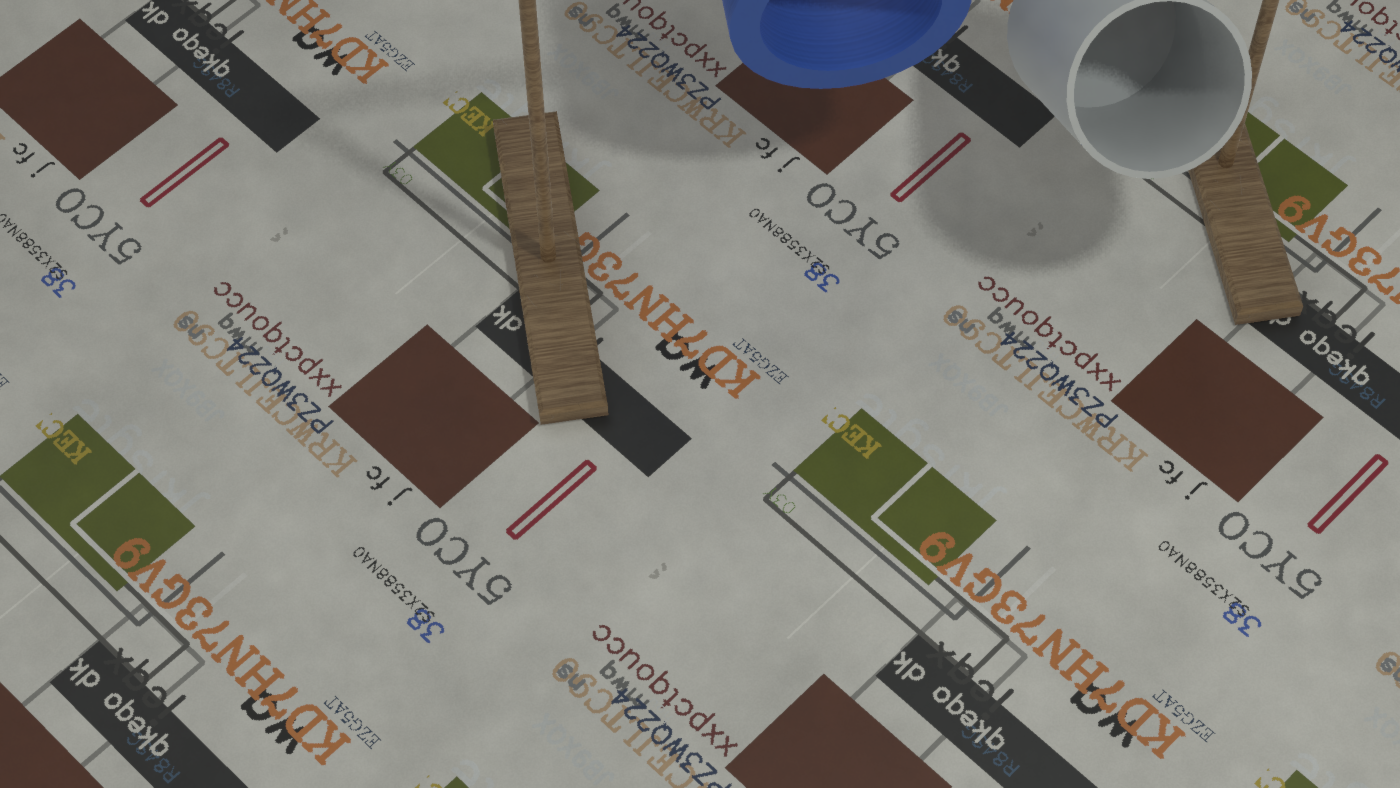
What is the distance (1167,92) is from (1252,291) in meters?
0.11

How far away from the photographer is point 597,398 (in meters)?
1.26

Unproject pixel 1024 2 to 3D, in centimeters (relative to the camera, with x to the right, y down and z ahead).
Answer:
(13.7, -16.5, 121.9)

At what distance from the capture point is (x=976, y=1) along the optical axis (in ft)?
4.54

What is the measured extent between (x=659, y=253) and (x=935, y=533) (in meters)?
0.19

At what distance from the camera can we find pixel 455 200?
1327 mm

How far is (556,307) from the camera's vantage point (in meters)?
1.28

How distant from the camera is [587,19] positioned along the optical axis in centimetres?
137.9

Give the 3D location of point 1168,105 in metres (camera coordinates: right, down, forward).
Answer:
(0.199, -0.122, 1.223)

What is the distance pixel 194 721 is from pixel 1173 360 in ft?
1.49

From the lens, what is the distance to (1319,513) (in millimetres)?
1246

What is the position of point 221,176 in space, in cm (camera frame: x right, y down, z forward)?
(-22.1, -10.1, 133.4)

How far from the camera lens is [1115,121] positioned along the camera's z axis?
1233 millimetres

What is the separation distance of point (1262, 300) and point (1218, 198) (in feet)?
0.19

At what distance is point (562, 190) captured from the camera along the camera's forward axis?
1.31 metres

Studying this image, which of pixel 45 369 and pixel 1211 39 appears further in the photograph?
pixel 45 369

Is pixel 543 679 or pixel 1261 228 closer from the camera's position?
pixel 543 679

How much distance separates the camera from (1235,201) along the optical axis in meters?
1.31

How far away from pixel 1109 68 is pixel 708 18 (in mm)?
221

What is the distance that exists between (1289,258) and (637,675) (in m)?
0.36
